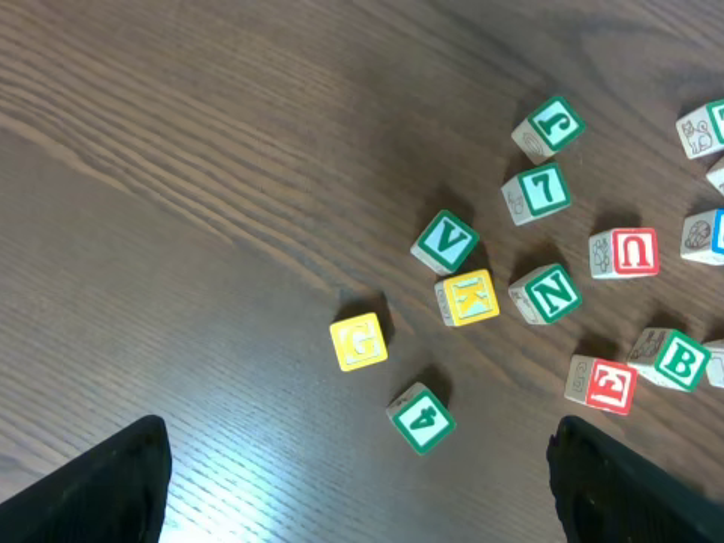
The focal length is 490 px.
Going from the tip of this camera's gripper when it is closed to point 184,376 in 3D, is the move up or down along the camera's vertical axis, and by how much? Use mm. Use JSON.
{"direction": "down", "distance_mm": 36}

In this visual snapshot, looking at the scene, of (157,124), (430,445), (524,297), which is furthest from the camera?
(157,124)

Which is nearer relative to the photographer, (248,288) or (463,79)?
(248,288)

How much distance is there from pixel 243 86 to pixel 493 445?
30.4 centimetres

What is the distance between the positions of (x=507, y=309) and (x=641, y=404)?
0.114 m

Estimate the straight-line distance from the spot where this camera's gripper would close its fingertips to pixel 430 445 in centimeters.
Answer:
22.2

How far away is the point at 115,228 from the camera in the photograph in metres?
0.333

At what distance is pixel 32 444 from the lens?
1.038 feet

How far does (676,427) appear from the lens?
33.9cm

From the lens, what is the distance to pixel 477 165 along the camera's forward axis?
1.147 feet

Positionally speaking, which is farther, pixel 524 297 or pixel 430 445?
pixel 524 297

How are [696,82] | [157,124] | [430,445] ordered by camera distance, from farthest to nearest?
[696,82], [157,124], [430,445]

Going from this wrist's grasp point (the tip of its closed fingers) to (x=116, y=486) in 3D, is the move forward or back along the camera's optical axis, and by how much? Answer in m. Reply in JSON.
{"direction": "back", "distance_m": 0.020}

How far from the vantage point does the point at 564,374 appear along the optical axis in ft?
1.110

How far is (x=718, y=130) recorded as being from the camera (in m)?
0.329

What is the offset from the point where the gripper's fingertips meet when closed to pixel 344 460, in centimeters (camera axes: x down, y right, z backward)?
(9.2, -1.0, -23.0)

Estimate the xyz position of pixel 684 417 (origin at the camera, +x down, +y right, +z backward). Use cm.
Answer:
(10.1, 22.3, -34.0)

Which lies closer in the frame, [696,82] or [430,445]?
[430,445]

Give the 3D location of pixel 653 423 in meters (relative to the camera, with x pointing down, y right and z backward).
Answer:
(0.105, 0.202, -0.338)

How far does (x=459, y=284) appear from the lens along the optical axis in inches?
12.19

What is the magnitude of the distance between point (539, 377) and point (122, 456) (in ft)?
1.011

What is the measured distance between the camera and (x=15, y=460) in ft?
1.033

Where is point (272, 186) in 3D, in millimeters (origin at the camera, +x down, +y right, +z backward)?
(-59, -63, -341)

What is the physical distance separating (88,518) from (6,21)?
0.409 meters

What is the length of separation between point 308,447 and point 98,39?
0.322 metres

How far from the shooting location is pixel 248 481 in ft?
1.053
